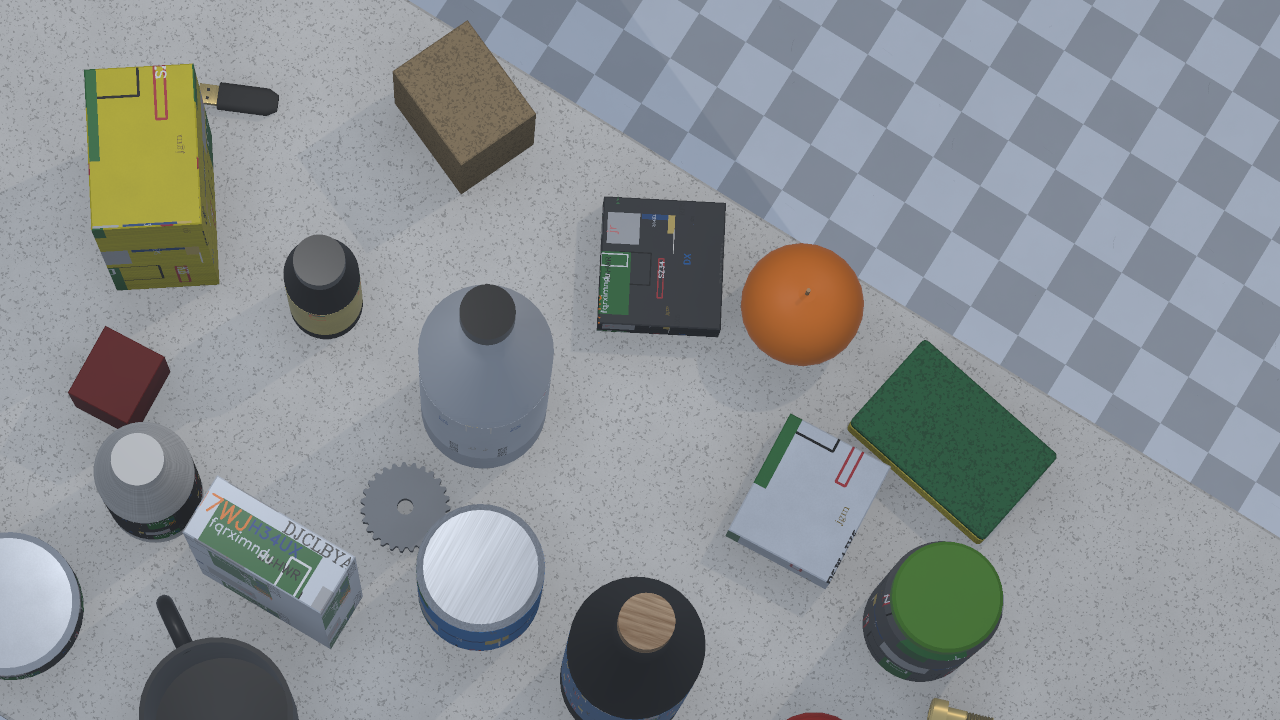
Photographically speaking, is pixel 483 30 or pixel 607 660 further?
pixel 483 30

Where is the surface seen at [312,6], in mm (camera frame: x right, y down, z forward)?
(-201, -217, 2451)

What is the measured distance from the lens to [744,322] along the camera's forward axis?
2392 millimetres

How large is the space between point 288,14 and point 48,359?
258 millimetres

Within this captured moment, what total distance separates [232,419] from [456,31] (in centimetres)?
27.1

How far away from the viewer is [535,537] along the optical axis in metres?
2.29

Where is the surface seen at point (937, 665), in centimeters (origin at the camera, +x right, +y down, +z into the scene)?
(17.1, 17.6, 229.4)

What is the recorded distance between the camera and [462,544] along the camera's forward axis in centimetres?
228.5

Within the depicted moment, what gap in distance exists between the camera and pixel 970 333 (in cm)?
338.5

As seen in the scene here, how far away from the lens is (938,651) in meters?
2.25

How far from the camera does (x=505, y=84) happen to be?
2.37 meters

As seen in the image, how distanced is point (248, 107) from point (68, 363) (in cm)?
19.0

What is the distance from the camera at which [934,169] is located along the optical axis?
3409 mm

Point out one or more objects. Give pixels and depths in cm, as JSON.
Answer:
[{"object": "block", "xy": [119, 380], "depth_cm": 235.2}, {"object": "can", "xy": [480, 577], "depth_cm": 228.2}]

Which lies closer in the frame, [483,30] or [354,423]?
[354,423]

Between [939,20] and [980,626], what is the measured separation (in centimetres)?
126.3

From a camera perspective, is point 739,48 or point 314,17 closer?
point 314,17

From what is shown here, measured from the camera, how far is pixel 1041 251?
3400 mm
